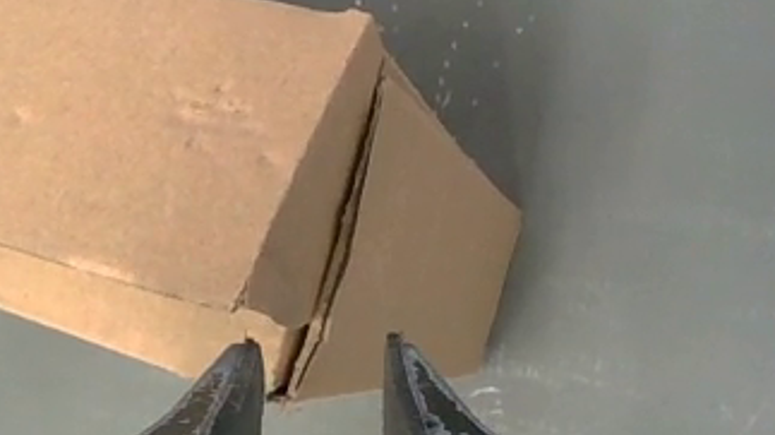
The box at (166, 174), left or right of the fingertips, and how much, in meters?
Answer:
0.025 m left.
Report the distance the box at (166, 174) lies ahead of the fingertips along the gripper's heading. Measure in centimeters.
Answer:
Approx. 2.6 cm.
